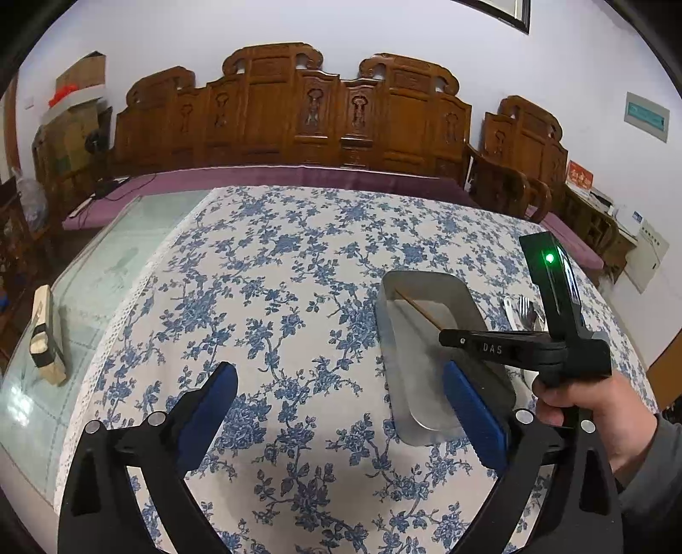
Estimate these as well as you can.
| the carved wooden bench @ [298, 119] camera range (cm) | 108 |
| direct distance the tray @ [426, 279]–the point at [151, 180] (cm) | 143 |
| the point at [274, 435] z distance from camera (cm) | 22 |
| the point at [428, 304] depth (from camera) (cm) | 37 |
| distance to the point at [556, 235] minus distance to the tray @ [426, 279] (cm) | 56 |
